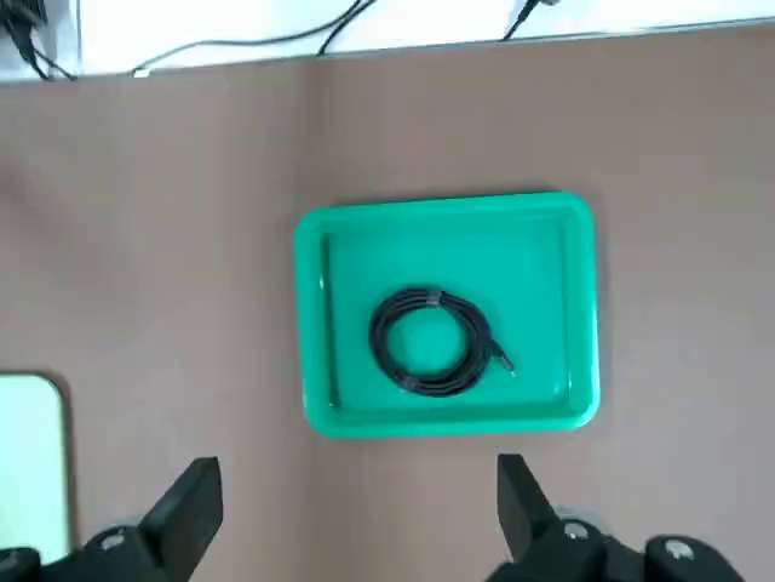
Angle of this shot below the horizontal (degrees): 85
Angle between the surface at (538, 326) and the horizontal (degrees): 0
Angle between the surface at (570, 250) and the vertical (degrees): 41
